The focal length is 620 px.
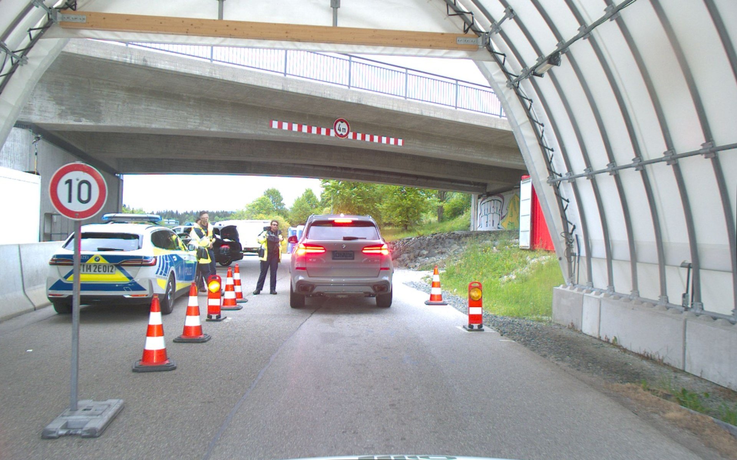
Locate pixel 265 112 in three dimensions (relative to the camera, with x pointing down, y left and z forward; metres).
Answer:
(-3.90, 3.93, 22.29)

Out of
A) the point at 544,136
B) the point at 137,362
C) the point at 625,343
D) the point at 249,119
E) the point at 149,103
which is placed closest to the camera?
the point at 137,362

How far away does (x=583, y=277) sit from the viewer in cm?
1121

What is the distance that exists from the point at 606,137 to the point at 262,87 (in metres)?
13.6

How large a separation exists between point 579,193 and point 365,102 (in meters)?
13.1

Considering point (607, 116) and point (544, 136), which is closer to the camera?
point (607, 116)

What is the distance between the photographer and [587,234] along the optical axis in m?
10.3

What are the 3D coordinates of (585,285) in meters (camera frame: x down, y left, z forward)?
(0.97, -3.63, 10.67)

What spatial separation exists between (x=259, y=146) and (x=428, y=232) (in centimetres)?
1954

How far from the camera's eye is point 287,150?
28.4m

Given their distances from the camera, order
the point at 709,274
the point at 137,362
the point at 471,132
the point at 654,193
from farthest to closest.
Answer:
the point at 471,132 > the point at 654,193 > the point at 709,274 > the point at 137,362

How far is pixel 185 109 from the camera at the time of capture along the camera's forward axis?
20.7 meters

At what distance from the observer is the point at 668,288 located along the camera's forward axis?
8101 millimetres

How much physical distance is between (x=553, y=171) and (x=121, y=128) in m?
14.3

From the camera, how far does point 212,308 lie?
1013 centimetres

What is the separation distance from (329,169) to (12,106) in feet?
82.3

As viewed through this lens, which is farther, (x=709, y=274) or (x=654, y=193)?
(x=654, y=193)

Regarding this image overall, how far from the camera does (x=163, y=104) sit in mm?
20334

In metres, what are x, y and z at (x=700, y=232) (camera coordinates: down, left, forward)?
(0.07, -3.89, 7.38)

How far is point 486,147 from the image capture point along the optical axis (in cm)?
2831

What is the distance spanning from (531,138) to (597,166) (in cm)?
176

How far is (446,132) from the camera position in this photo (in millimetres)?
26482
